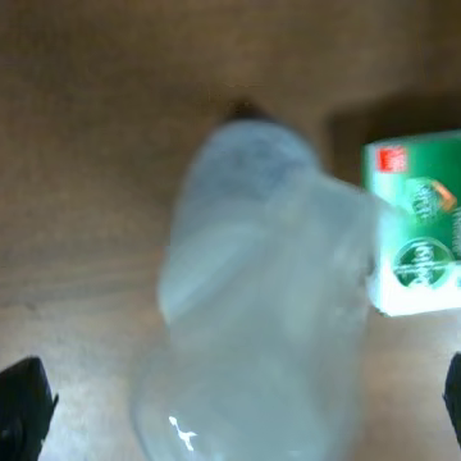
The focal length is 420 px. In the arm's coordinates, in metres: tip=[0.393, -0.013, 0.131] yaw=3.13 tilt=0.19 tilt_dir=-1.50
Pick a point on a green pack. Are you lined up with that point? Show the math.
Green pack: at (427, 172)
Going straight down, the gripper lands at: (257, 230)
Error right in the image ≈ 0.078 m
Error up in the image ≈ 0.035 m
Image right, in the arm's axes = (cos(yaw), sin(yaw)) = (cos(3.13), sin(3.13)) = (-1.000, 0.012)
Image up, in the arm's axes = (-sin(yaw), cos(yaw)) = (-0.012, -1.000)
Move = error right · image right + error up · image up = 0.078 · (-1.000, 0.012) + 0.035 · (-0.012, -1.000) = (-0.078, -0.034) m
New position = tip + move = (0.393, -0.013) + (-0.078, -0.034) = (0.315, -0.047) m
Length of the move = √((-0.078)² + (-0.034)²) = 0.085 m
Lined up (within 0.02 m)? 0.085 ≥ 0.02, so no
